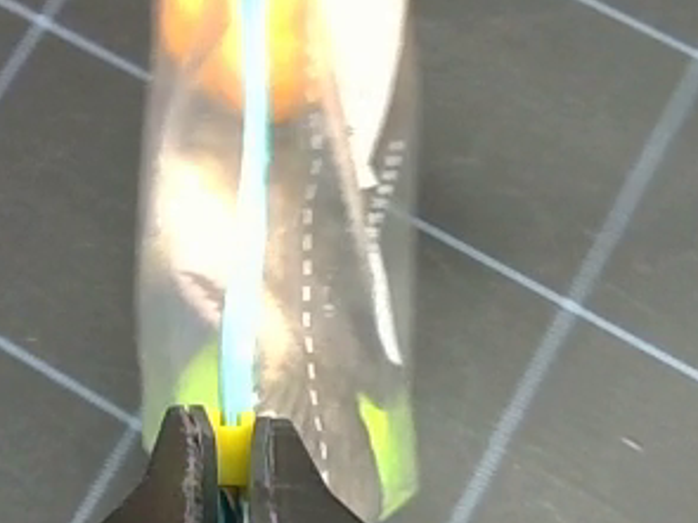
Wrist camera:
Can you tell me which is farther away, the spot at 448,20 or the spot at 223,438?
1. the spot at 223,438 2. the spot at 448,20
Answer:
2
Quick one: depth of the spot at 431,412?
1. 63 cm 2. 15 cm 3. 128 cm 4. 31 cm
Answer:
4
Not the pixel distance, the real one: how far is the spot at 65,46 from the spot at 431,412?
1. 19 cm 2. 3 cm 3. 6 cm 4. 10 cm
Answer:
1
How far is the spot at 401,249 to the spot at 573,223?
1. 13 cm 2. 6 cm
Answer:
2
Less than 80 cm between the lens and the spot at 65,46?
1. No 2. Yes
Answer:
2
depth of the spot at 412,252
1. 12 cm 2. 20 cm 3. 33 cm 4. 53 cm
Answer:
3
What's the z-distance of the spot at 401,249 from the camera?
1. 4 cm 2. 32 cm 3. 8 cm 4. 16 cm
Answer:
2
